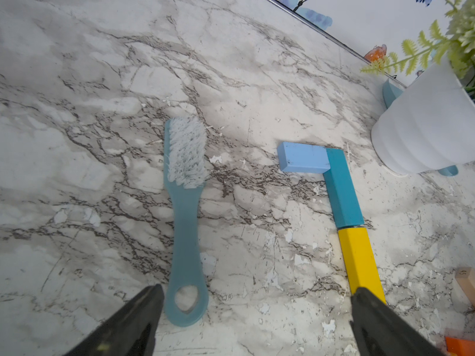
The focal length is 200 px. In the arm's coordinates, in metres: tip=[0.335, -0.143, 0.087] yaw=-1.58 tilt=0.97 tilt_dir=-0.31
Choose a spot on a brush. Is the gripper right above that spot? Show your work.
Brush: pixel (185, 130)
Spot straight below the gripper: (215, 289)
Error right in the picture ≈ -0.042 m
Error up in the picture ≈ 0.123 m
Picture right, in the arm's axes = (cos(yaw), sin(yaw)) = (cos(-1.58), sin(-1.58)) = (-0.009, -1.000)
Picture up, in the arm's axes = (-sin(yaw), cos(yaw)) = (1.000, -0.009)
Move = error right · picture right + error up · picture up = -0.042 · (-0.009, -1.000) + 0.123 · (1.000, -0.009) = (0.123, 0.041) m
Goal = tip + move = (0.335, -0.143) + (0.123, 0.041) = (0.458, -0.102) m
Distance to move = √(0.123² + 0.041²) = 0.130 m
Lined up (within 0.02 m)? 0.130 ≥ 0.02, so no
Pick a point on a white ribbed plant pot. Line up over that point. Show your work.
White ribbed plant pot: pixel (432, 131)
Spot straight below the gripper: (215, 289)
Error right in the picture ≈ 0.222 m
Error up in the picture ≈ 0.153 m
Picture right, in the arm's axes = (cos(yaw), sin(yaw)) = (cos(-1.58), sin(-1.58)) = (-0.009, -1.000)
Picture up, in the arm's axes = (-sin(yaw), cos(yaw)) = (1.000, -0.009)
Move = error right · picture right + error up · picture up = 0.222 · (-0.009, -1.000) + 0.153 · (1.000, -0.009) = (0.151, -0.223) m
Goal = tip + move = (0.335, -0.143) + (0.151, -0.223) = (0.486, -0.366) m
Distance to move = √(0.151² + (-0.223)²) = 0.269 m
Lined up to begin with (within 0.02 m)? 0.269 ≥ 0.02, so no
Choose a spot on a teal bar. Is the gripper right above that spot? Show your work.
Teal bar: pixel (345, 206)
Spot straight below the gripper: (215, 289)
Error right in the picture ≈ 0.136 m
Error up in the picture ≈ 0.076 m
Picture right, in the arm's axes = (cos(yaw), sin(yaw)) = (cos(-1.58), sin(-1.58)) = (-0.009, -1.000)
Picture up, in the arm's axes = (-sin(yaw), cos(yaw)) = (1.000, -0.009)
Move = error right · picture right + error up · picture up = 0.136 · (-0.009, -1.000) + 0.076 · (1.000, -0.009) = (0.075, -0.137) m
Goal = tip + move = (0.335, -0.143) + (0.075, -0.137) = (0.410, -0.280) m
Distance to move = √(0.075² + (-0.137)²) = 0.156 m
Lined up (within 0.02 m)? 0.156 ≥ 0.02, so no
